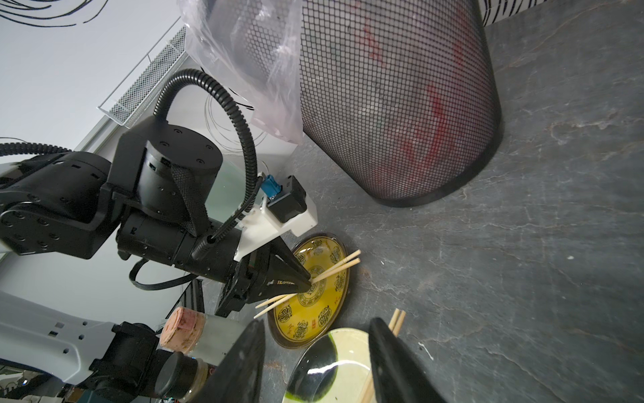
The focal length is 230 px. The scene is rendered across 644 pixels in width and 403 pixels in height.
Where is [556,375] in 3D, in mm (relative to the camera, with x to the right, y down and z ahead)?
(147, 99, 137)

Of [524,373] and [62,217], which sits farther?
[62,217]

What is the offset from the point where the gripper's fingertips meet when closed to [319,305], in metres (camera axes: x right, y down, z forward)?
(0.005, 0.074, 0.193)

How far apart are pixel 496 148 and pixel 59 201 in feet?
1.295

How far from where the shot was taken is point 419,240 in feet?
0.811

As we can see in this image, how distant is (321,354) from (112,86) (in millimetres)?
693

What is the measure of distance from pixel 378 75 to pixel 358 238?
19.7 centimetres

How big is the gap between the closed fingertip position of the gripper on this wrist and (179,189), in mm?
145

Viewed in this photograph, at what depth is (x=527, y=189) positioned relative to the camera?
0.202 m

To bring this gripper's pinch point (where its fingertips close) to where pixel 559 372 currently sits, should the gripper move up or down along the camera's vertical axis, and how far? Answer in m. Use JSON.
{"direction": "down", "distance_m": 0.047}

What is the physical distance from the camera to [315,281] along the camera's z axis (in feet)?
0.980

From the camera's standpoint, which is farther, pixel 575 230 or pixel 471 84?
pixel 471 84

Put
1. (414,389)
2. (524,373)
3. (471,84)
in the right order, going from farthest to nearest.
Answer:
(471,84)
(524,373)
(414,389)

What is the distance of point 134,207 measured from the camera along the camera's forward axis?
0.640ft

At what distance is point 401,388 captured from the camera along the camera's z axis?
0.061 metres

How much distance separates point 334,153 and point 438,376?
8.10 inches

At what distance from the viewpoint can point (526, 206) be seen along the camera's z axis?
0.195 meters

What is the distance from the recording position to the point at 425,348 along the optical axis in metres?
0.190

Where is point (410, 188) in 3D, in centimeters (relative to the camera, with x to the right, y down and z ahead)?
(10.7, -1.2, 25.3)

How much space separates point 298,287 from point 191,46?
10.05 inches

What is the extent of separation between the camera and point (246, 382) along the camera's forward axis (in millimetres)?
73

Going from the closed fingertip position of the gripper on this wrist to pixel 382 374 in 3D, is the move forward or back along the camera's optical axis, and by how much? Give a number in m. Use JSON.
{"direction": "back", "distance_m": 0.018}

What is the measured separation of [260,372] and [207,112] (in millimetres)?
693

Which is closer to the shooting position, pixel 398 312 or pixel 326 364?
pixel 398 312

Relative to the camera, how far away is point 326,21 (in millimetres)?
148

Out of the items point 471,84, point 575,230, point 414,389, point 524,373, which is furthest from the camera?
point 471,84

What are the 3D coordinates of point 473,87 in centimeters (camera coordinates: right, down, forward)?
(13.9, -9.3, 19.8)
